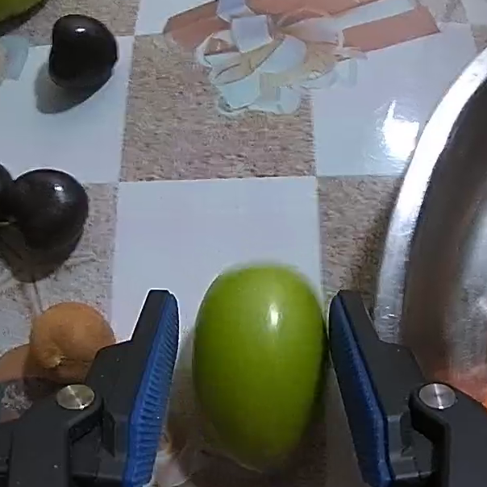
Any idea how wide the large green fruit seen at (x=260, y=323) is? ~32 millimeters.
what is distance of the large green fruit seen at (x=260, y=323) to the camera ~114 millimeters.
